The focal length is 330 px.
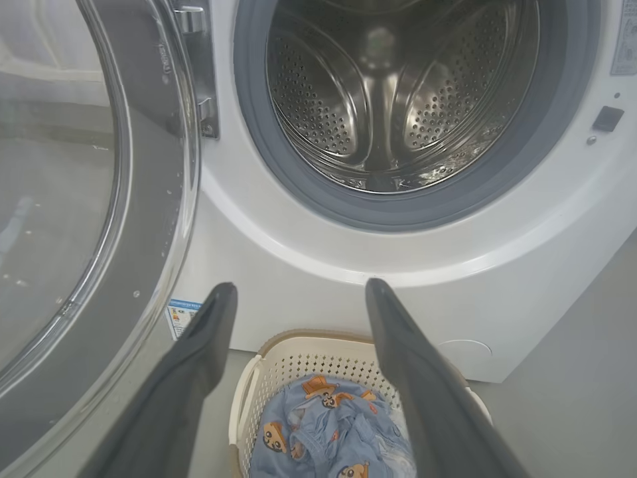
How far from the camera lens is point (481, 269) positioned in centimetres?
41.2

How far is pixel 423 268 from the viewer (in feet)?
1.429

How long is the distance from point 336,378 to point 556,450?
35.6 cm

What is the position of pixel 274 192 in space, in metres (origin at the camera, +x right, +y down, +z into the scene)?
(-0.051, -0.052, 0.377)

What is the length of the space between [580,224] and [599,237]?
0.035 meters

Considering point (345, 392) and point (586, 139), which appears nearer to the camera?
point (586, 139)

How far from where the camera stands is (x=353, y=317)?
479 mm

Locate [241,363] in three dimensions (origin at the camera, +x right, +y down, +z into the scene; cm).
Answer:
(-13.0, 20.9, 55.2)

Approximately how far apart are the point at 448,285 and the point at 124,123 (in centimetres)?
39.4

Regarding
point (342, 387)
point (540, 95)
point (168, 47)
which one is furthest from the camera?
point (342, 387)

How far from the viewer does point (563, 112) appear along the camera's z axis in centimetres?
30.7

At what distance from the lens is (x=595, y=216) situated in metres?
0.355

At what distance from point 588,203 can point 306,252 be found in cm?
31.7

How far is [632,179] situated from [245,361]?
563 millimetres

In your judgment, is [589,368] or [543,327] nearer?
[543,327]

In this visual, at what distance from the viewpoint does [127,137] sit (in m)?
0.226

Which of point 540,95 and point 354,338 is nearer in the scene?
point 540,95

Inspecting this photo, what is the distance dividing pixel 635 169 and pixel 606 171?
0.075 ft

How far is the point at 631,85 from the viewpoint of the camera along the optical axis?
0.944 feet

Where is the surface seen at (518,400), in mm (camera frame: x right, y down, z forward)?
(338, 274, 563)

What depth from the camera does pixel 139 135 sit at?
232mm

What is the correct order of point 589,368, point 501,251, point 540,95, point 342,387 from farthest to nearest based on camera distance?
point 589,368
point 342,387
point 501,251
point 540,95

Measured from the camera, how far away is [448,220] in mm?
390
